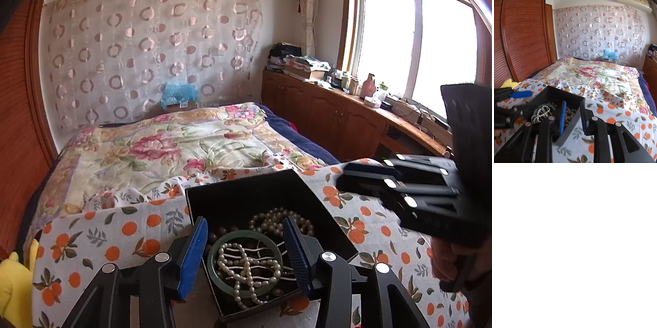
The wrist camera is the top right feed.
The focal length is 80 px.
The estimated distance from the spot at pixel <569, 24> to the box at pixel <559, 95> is 7 feet.
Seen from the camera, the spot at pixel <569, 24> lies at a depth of 5 feet.
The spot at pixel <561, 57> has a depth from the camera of 7 feet.
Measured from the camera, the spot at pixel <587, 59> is 6 feet away.
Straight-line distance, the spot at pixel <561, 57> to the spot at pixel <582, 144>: 8 feet.
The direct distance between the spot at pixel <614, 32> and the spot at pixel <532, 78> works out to 6 feet.
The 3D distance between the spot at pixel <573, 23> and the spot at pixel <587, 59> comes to 3 feet.
